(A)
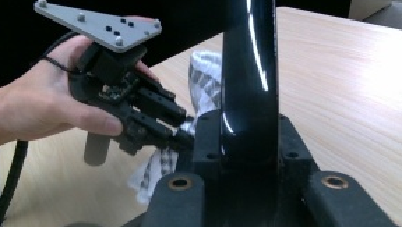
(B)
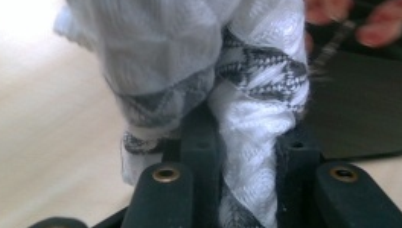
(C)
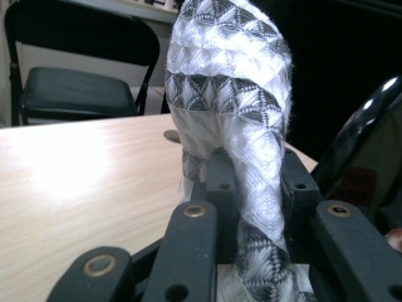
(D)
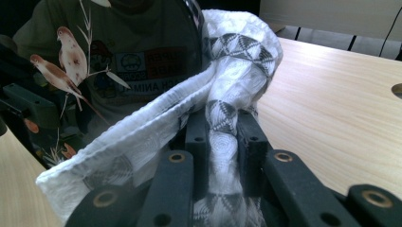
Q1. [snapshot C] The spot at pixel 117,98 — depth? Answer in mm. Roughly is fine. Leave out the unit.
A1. 1144

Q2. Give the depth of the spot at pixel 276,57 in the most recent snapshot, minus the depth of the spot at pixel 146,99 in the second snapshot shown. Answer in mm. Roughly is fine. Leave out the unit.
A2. 21

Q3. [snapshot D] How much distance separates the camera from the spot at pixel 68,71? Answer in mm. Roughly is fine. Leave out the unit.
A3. 140

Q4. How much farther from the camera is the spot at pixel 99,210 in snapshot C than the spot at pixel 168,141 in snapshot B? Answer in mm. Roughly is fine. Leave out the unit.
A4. 225

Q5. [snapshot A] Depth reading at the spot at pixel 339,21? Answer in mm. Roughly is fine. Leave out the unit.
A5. 541

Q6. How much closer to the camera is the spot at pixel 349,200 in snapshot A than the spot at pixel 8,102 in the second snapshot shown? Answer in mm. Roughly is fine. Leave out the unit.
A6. 110

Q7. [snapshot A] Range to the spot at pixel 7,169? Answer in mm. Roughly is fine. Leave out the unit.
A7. 423

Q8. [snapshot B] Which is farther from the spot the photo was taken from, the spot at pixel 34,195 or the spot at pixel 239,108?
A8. spot at pixel 34,195

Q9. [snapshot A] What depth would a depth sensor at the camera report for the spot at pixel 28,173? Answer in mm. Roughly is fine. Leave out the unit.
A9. 403

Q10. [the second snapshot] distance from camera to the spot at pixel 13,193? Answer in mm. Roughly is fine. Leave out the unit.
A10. 145

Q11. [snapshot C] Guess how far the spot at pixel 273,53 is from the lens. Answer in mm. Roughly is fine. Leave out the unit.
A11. 95

